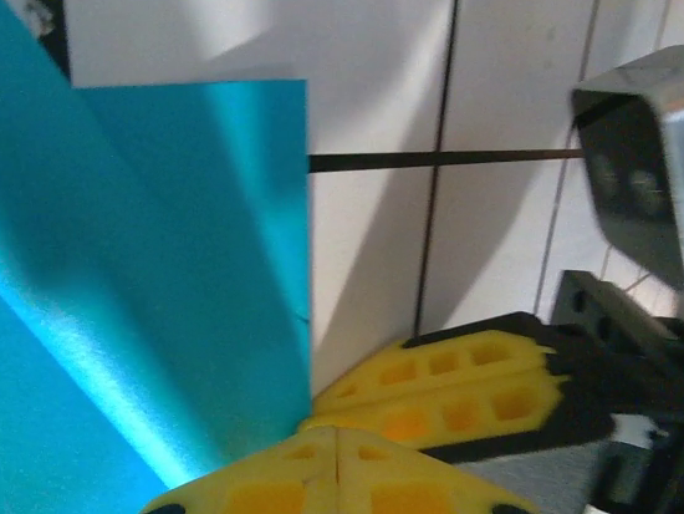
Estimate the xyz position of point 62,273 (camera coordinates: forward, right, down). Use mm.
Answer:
(72, -42, 2)

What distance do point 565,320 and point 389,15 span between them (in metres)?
0.10

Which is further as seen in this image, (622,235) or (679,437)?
(622,235)

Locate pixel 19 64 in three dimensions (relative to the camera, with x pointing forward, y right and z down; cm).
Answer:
(6.4, -4.3, -2.5)

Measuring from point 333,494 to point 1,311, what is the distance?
5.5 cm

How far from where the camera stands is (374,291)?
13.7 cm

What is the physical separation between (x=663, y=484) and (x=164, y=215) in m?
0.11

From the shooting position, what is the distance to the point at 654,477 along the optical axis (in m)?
0.10

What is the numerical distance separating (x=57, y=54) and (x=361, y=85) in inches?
2.54

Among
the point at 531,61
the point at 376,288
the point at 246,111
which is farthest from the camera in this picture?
the point at 531,61

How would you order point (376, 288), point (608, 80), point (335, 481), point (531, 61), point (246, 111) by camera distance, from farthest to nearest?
point (531, 61)
point (376, 288)
point (608, 80)
point (246, 111)
point (335, 481)

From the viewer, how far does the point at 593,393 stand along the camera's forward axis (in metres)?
0.10

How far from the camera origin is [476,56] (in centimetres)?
14.6

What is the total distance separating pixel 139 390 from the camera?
0.279 ft

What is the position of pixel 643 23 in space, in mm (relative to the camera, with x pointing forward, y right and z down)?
(246, 146, -113)

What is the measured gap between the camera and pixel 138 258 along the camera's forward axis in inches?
3.22

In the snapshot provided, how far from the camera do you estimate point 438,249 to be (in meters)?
0.16

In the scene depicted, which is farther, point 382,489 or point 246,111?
point 246,111

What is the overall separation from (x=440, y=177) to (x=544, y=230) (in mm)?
92

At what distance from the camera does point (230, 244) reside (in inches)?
3.79

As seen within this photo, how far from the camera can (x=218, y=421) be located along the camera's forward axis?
101 mm

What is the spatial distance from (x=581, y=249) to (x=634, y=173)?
0.553 ft
